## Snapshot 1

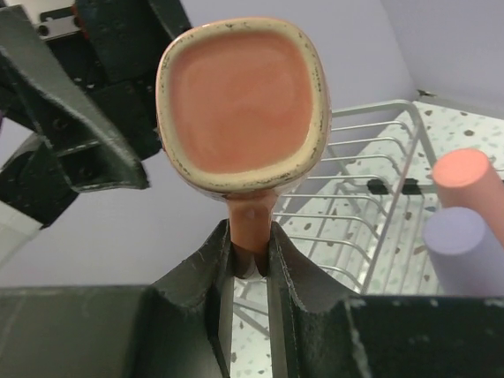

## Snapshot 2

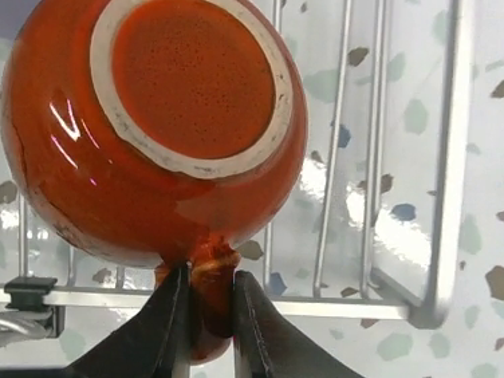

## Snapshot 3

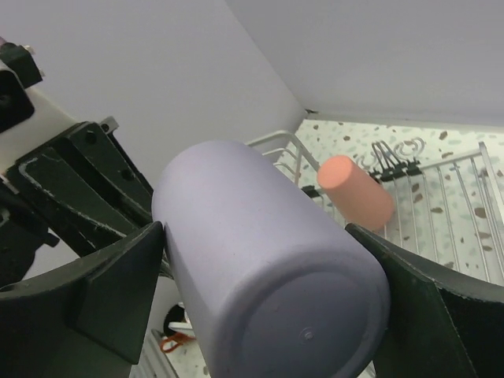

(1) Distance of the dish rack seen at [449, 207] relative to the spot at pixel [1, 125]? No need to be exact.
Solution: 0.57 meters.
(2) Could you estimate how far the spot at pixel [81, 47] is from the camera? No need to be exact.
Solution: 0.56 meters.
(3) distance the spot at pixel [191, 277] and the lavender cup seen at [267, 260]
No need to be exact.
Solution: 0.03 meters.
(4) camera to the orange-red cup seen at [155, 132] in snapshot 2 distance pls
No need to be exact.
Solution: 0.12 meters.
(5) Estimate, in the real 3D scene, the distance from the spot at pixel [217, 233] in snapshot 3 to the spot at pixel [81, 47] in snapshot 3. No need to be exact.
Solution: 0.61 meters.
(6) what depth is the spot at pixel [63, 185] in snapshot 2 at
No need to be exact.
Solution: 0.12 meters.
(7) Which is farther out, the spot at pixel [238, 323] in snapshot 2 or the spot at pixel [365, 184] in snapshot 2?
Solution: The spot at pixel [365, 184] in snapshot 2.
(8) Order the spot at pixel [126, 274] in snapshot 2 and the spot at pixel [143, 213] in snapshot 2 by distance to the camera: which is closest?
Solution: The spot at pixel [143, 213] in snapshot 2.
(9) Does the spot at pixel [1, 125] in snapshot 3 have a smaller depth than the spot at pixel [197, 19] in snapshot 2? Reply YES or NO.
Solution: NO.
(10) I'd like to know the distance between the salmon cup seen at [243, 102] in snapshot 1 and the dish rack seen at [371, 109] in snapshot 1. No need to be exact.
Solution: 0.41 meters.
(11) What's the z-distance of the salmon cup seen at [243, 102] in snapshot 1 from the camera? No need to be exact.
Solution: 0.08 meters.
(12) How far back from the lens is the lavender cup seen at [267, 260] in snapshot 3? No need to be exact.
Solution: 0.09 meters.
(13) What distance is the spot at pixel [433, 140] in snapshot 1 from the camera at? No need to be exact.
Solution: 0.68 meters.
